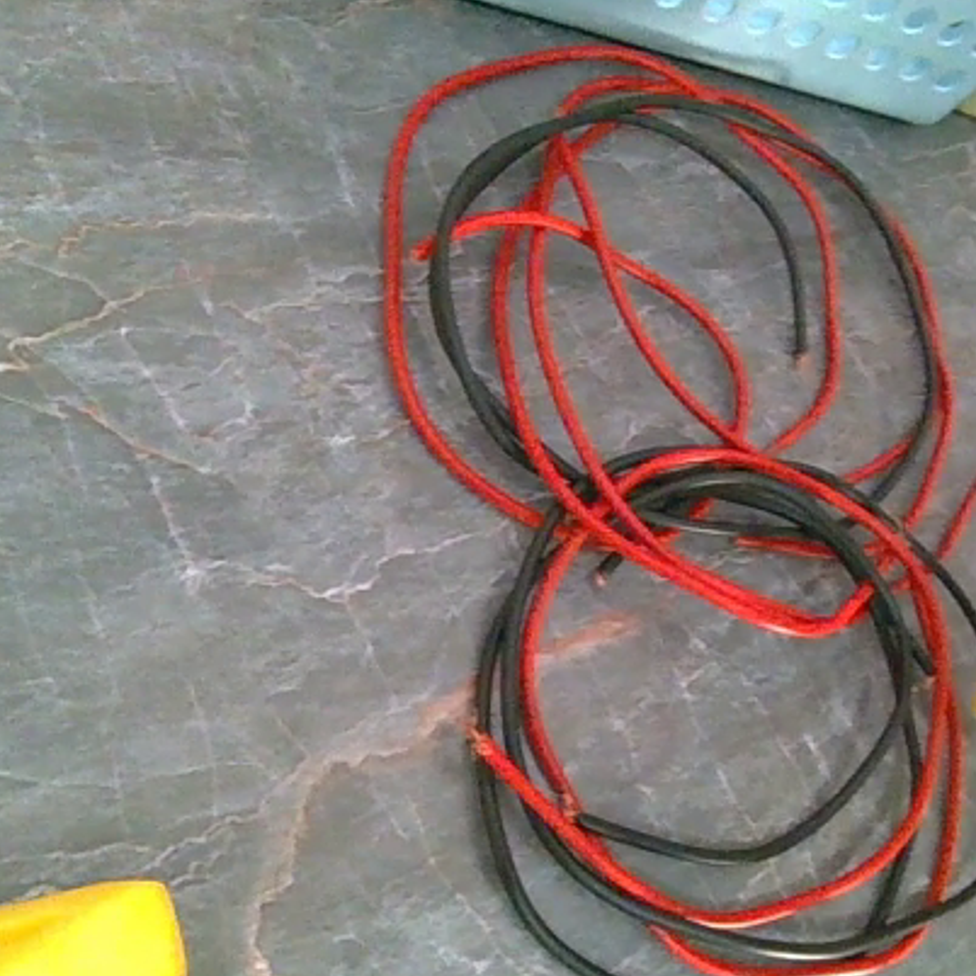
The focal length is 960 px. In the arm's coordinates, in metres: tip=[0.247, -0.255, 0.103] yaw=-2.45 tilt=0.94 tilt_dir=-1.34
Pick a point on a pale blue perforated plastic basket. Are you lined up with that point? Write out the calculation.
Pale blue perforated plastic basket: pixel (887, 49)
Going straight down, the gripper lands at: (378, 929)
Offset right in the image ~ 0.119 m
Offset up in the image ~ 0.241 m
Image right, in the arm's axes = (cos(yaw), sin(yaw)) = (cos(-2.45), sin(-2.45)) = (-0.770, -0.638)
Image up, in the arm's axes = (-sin(yaw), cos(yaw)) = (0.638, -0.770)
Move = offset right * image right + offset up * image up = 0.119 * (-0.770, -0.638) + 0.241 * (0.638, -0.770) = (0.062, -0.261) m
New position = tip + move = (0.247, -0.255) + (0.062, -0.261) = (0.309, -0.516) m
Distance to move = sqrt(0.062**2 + (-0.261)**2) = 0.268 m
Lined up (within 0.02 m)? 0.268 >= 0.02, so no
